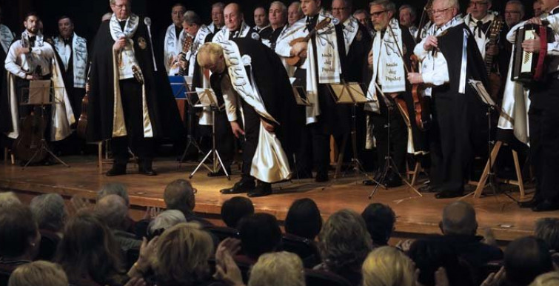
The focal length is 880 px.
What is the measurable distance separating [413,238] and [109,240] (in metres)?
3.21

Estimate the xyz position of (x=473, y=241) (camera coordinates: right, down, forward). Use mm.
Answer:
(1003, 511, 4544)

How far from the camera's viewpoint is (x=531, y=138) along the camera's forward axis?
23.9 feet

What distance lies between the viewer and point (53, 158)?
469 inches

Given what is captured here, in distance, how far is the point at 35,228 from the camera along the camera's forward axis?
416cm

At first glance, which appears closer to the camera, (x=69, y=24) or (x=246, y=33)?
(x=246, y=33)

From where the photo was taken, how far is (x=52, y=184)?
914 cm

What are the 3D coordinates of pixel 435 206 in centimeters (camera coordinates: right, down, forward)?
(133, 54, 746)

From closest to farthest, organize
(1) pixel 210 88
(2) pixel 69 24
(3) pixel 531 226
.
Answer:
(3) pixel 531 226 < (1) pixel 210 88 < (2) pixel 69 24

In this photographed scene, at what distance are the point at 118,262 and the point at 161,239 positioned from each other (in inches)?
15.9

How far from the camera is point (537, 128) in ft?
23.6

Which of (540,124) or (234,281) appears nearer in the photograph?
(234,281)

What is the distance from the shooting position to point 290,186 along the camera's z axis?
9084 mm

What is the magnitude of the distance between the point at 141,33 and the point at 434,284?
21.3ft

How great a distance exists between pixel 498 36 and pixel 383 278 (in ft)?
19.5

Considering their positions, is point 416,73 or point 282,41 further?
point 282,41

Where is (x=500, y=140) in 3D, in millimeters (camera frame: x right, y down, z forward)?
(1922, -23, 7632)

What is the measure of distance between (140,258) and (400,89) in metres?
4.78

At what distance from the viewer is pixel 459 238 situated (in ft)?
14.7

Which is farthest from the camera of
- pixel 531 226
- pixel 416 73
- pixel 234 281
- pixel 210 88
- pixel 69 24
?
pixel 69 24

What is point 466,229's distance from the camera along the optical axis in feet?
14.8

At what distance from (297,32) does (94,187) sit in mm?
2694

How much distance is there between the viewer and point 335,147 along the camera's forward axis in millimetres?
10877
